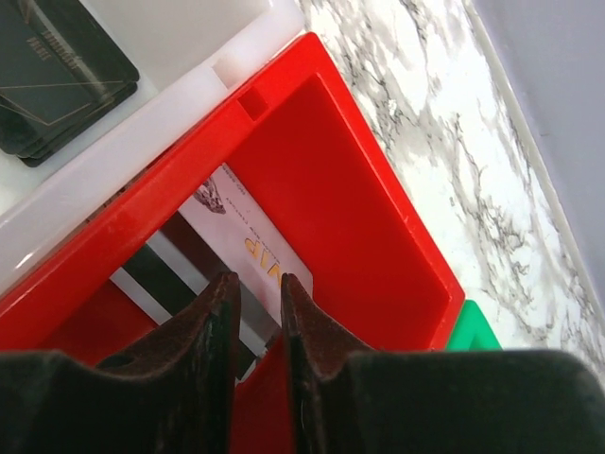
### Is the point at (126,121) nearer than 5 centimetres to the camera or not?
no

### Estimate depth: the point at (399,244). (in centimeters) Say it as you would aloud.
sixteen centimetres

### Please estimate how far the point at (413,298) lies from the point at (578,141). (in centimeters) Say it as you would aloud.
thirty-five centimetres

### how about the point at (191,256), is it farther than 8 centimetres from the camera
yes

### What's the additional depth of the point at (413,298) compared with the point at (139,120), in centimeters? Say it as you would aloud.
eight centimetres

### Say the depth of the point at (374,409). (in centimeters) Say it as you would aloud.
three centimetres

